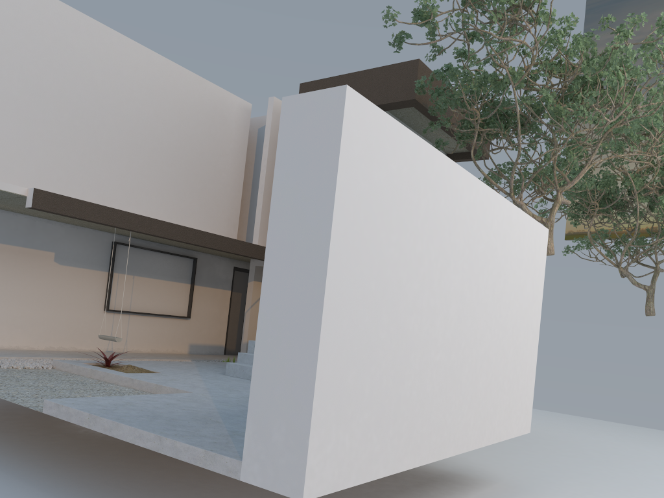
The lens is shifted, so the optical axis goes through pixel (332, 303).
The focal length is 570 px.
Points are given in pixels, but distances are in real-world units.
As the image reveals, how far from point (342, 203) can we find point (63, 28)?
8.72m

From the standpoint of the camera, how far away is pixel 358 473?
3.62 meters

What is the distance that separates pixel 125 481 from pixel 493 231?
13.4ft

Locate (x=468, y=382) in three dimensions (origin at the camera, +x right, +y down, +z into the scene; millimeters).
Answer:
(1189, 689, 4986)

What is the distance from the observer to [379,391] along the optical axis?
3.77 metres

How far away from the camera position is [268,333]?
3.43 meters

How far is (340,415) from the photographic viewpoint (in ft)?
11.2

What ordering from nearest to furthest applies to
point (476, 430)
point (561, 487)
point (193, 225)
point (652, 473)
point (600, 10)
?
point (476, 430) → point (561, 487) → point (652, 473) → point (193, 225) → point (600, 10)

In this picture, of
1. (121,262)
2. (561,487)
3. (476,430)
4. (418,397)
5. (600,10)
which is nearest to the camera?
(418,397)

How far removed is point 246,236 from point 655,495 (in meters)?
9.96

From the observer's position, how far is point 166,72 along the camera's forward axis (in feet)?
37.0

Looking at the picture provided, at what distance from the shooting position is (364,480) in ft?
12.1

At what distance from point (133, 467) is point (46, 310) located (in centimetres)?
505

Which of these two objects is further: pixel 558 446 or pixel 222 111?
pixel 222 111

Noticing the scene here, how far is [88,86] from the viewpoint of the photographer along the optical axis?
32.7ft

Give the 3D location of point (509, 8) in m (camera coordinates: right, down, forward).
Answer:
(2.20, -3.64, 7.09)

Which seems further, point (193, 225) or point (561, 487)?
point (193, 225)

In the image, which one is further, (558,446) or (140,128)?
(140,128)

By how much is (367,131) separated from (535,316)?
3825 millimetres

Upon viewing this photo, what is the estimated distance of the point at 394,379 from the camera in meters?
3.92

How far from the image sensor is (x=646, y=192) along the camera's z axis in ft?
46.8

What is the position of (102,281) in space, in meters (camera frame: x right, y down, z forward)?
(-4.18, -0.39, 10.44)

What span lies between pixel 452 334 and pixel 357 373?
139cm
